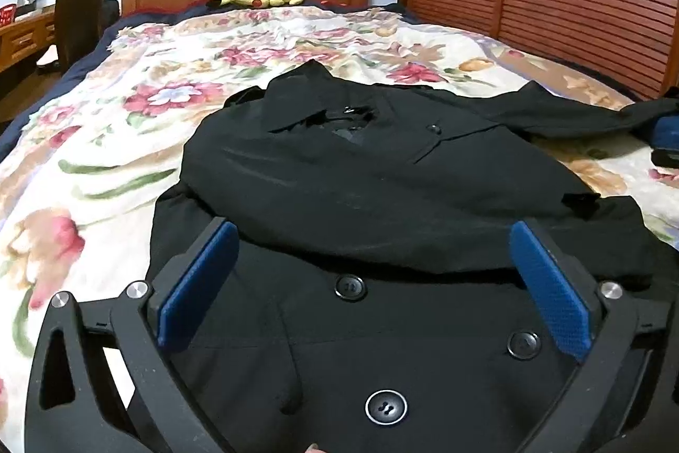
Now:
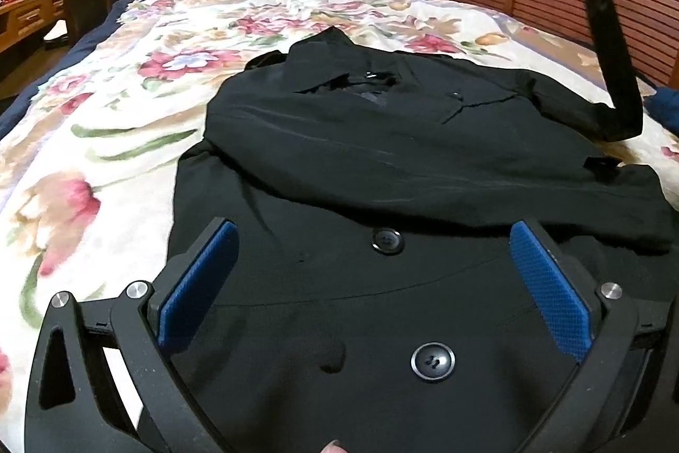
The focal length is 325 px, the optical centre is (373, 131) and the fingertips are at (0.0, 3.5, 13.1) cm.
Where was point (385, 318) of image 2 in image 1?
[343, 364]
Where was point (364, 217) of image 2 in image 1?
[331, 264]
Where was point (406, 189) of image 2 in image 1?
[375, 235]
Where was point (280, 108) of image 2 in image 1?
[255, 150]
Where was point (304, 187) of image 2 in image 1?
[274, 234]
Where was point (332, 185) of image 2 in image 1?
[301, 231]
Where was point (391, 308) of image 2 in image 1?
[350, 355]
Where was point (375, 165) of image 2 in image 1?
[345, 210]
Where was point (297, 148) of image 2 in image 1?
[269, 193]
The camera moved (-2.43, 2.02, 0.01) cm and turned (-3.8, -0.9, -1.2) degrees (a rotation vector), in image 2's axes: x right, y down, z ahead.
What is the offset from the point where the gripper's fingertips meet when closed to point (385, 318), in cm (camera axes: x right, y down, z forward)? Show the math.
Match in image 1: (343, 364)
Lens distortion: too large to triangulate
Depth by eye ≈ 17.0 cm
Right of the camera ≈ 0.7 cm
Down from the camera ≈ 11.1 cm
From the fingertips = (right, down, depth) − fingertips = (0.7, 11.1, 17.0) − (0.0, 3.5, 13.1) = (0.7, 7.6, 3.9) cm
Between the fingers? no
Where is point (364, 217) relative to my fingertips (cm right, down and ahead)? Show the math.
Match in image 1: (331, 264)
Lens distortion: too large to triangulate
Depth by eye ≈ 24.7 cm
Right of the camera ≈ -0.7 cm
Down from the camera ≈ 6.7 cm
From the fingertips = (right, down, depth) − fingertips = (-0.7, 6.7, 24.7) − (0.0, 3.5, 13.1) = (-0.7, 3.2, 11.6) cm
Between the fingers? no
